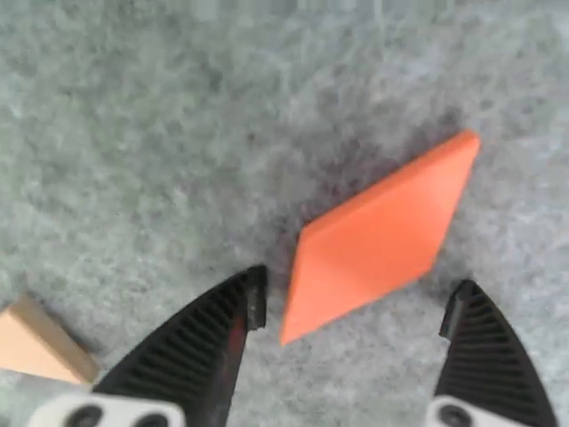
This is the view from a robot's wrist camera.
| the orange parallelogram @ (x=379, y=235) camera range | 106 mm |
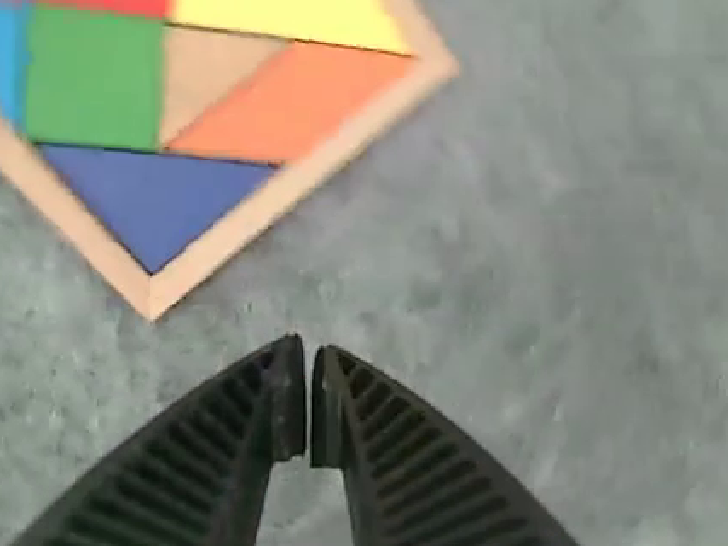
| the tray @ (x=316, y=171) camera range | 235 mm |
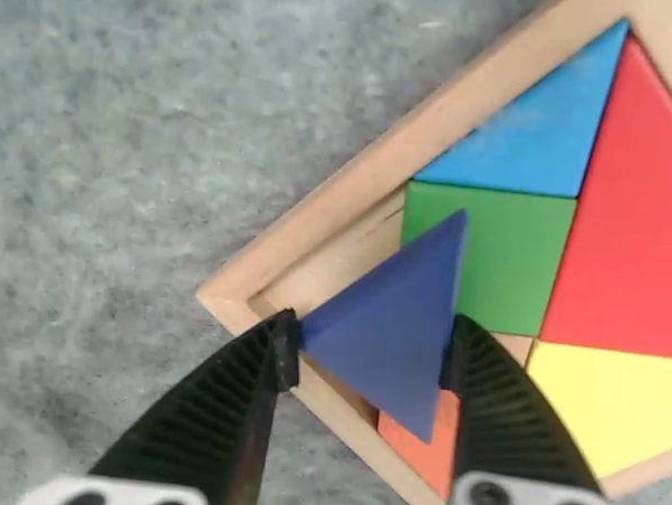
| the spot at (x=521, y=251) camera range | 125 mm |
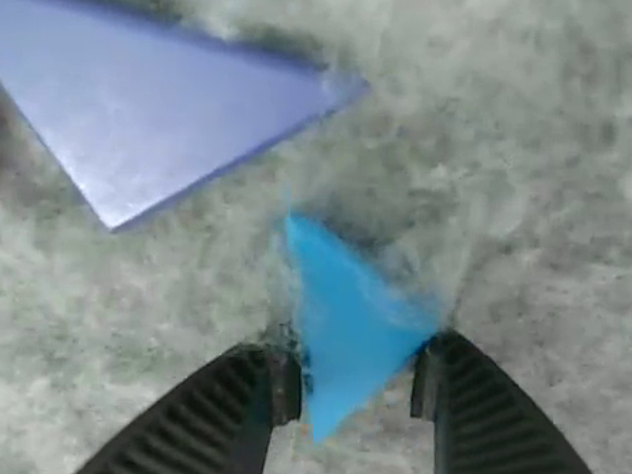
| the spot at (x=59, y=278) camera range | 118 mm |
